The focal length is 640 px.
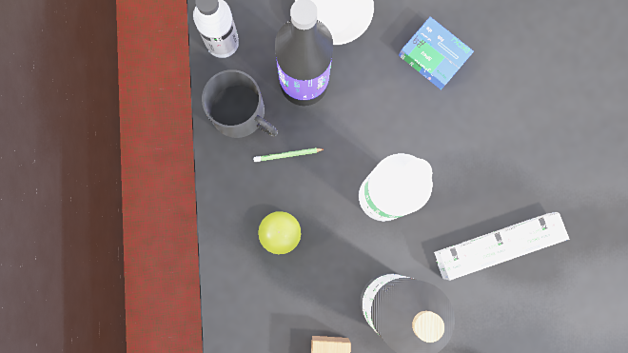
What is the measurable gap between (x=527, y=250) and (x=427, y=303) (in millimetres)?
300

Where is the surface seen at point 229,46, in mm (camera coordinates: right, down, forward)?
(-129, -200, 970)

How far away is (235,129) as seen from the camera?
3.051 feet

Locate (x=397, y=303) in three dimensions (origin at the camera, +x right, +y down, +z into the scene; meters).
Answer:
(0.093, 0.141, 0.716)

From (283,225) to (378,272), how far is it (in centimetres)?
16.9

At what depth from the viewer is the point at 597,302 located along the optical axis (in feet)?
3.193

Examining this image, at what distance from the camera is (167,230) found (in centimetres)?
164.8

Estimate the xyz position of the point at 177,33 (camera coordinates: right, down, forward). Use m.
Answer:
(-0.370, -0.387, 1.710)

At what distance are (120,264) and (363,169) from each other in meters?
0.866

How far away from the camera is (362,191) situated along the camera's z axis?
0.931 m

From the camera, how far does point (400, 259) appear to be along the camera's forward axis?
0.976m

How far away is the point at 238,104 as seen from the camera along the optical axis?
3.268ft

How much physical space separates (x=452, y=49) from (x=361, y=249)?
0.337 meters

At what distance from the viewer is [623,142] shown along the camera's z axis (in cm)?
100.2

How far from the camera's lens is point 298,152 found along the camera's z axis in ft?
3.234

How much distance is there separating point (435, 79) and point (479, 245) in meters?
0.260

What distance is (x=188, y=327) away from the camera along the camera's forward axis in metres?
1.620
